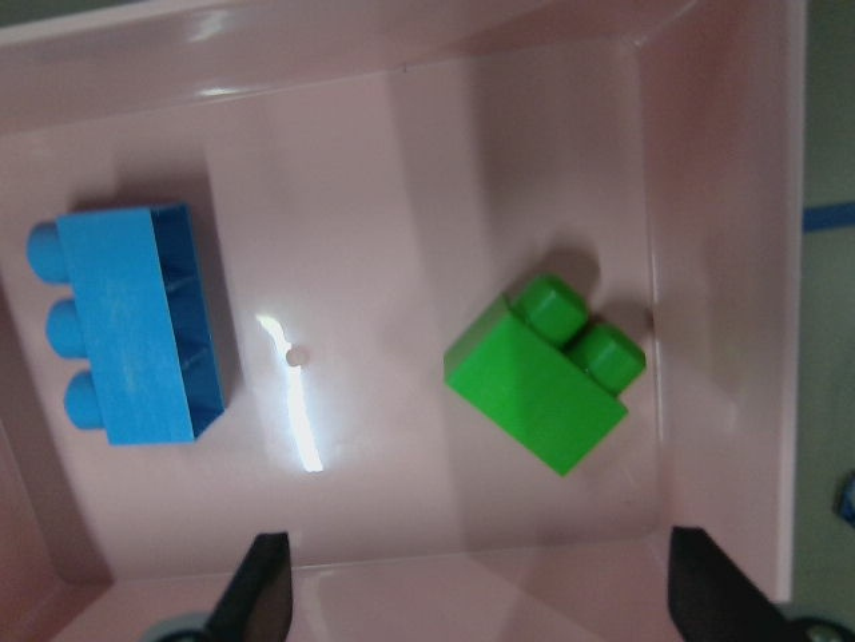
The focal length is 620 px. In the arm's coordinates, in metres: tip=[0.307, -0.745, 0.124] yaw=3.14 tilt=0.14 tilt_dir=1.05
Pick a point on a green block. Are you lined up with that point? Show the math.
Green block: at (541, 393)
Going straight down, the gripper lands at: (476, 398)
Gap right in the picture: about 0.024 m
Gap up in the picture: about 0.014 m
Picture right, in the arm's axes = (cos(yaw), sin(yaw)) = (cos(3.14), sin(3.14)) = (-1.000, 0.002)
Picture up, in the arm's axes = (-sin(yaw), cos(yaw)) = (-0.002, -1.000)
Move = gap right * picture right + gap up * picture up = 0.024 * (-1.000, 0.002) + 0.014 * (-0.002, -1.000) = (-0.024, -0.014) m
Goal = tip + move = (0.307, -0.745) + (-0.024, -0.014) = (0.283, -0.759) m
Length of the move = sqrt((-0.024)^2 + (-0.014)^2) = 0.028 m
Lined up (within 0.02 m)? 0.028 >= 0.02, so no
